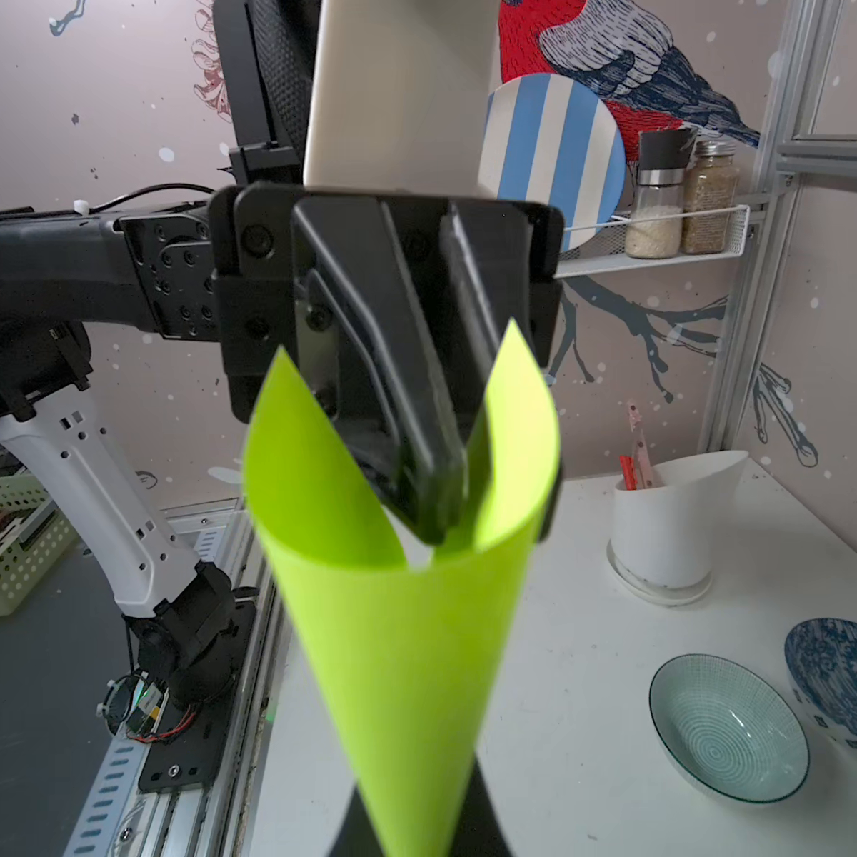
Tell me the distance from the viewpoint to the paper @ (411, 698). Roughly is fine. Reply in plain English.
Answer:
It's about 45 mm away.
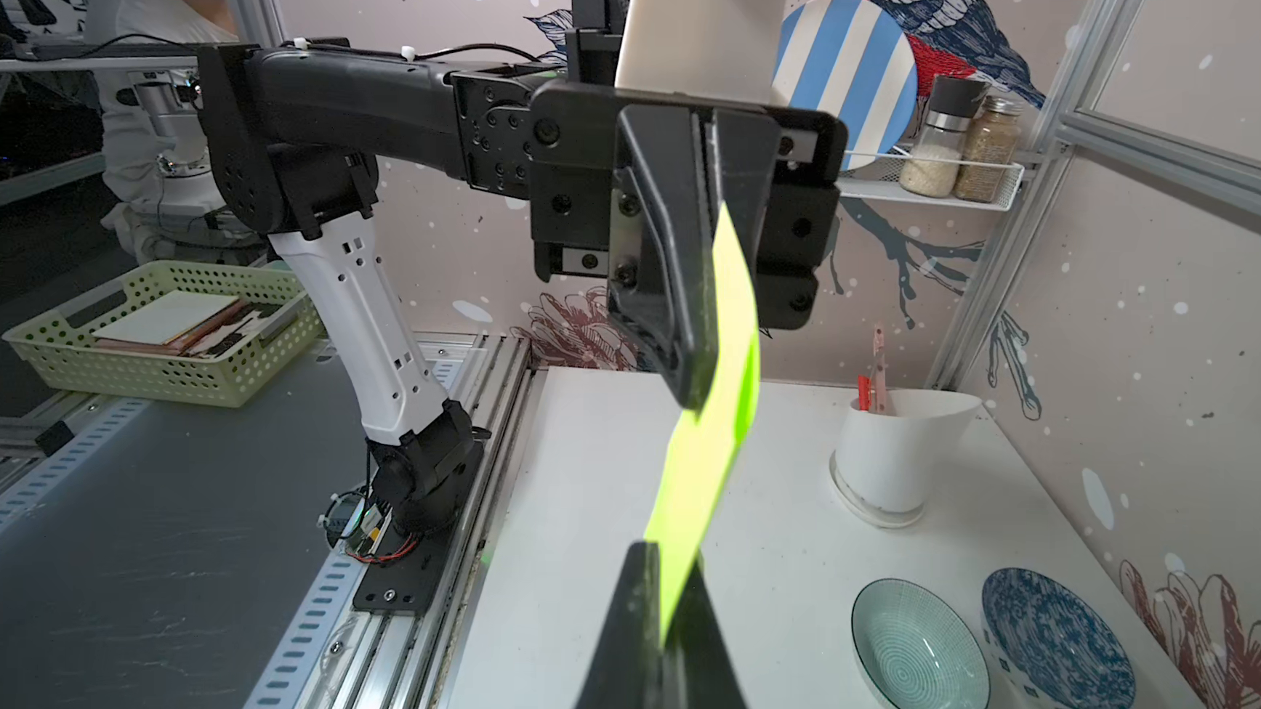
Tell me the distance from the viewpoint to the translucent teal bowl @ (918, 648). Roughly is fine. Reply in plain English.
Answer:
It's about 457 mm away.
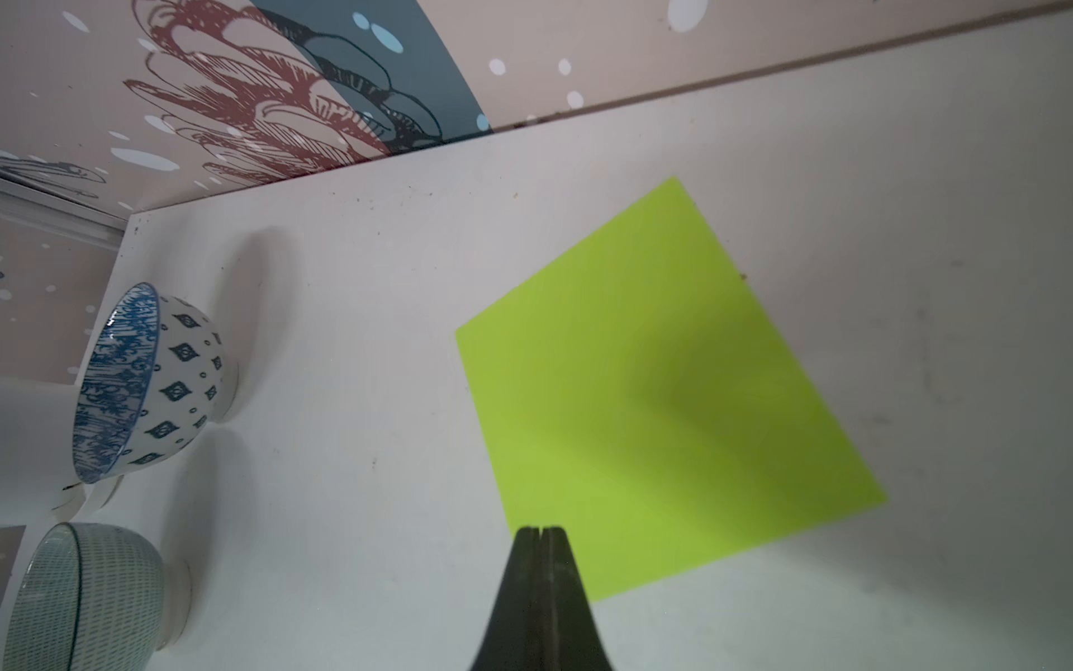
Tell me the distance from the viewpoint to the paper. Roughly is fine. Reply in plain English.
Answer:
It's about 129 mm away.
